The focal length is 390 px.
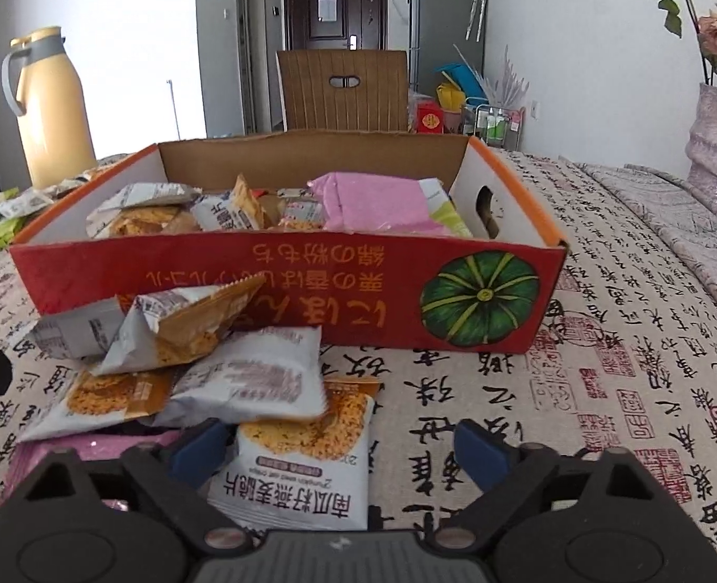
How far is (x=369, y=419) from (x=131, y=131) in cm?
319.1

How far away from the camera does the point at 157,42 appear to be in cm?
209.7

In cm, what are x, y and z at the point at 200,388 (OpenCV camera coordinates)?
(-6.4, 3.8, 14.6)

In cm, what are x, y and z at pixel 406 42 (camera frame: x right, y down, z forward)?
(58.4, -291.9, 387.9)

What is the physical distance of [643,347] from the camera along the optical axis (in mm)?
211

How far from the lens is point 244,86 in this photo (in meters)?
3.143

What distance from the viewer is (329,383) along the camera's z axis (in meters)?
0.176

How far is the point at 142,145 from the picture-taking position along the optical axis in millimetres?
2557

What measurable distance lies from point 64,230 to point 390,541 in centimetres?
30.0

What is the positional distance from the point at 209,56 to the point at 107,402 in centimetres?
304.8

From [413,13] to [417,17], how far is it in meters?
0.042

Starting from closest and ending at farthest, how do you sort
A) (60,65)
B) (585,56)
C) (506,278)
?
(506,278), (60,65), (585,56)

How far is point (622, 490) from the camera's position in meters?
0.066

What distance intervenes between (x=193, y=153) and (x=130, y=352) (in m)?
0.289

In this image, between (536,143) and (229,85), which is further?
(229,85)

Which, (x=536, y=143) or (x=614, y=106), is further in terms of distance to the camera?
(x=536, y=143)

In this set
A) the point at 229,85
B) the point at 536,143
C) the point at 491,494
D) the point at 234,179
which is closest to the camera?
the point at 491,494

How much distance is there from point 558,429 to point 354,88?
1.146 meters

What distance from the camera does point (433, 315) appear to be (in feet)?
0.625

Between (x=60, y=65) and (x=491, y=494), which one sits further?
(x=60, y=65)

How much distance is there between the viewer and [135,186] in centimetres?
23.5

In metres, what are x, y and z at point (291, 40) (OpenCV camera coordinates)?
(-0.757, -3.037, 3.939)

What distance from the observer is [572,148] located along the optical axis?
1.252 m
